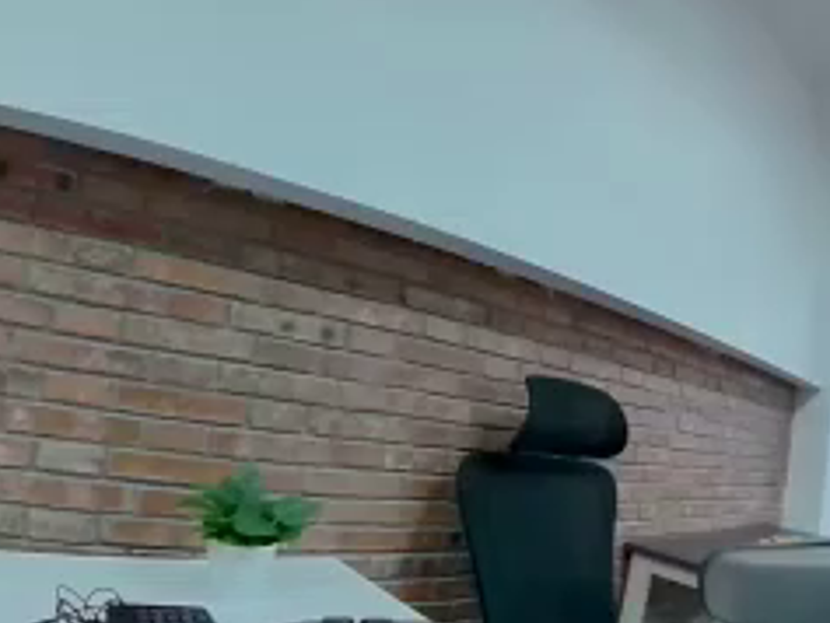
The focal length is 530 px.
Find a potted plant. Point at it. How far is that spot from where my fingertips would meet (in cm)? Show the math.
Where the fingertips would meet: pixel (386, 612), depth ~ 11.0 cm
Potted plant: pixel (243, 523), depth ~ 69.3 cm
Forward = object depth - fingertip depth = 69.3 - 11.0 = 58.3 cm
Right of the fingertips ~ -15.2 cm
Down from the fingertips ~ 15.6 cm
Distance = sqrt(forward**2 + right**2 + down**2) = sqrt(58.3**2 + (-15.2)**2 + 15.6**2) = 62.2 cm
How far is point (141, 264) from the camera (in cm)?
89.3
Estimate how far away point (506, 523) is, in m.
1.10
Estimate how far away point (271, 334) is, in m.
1.00
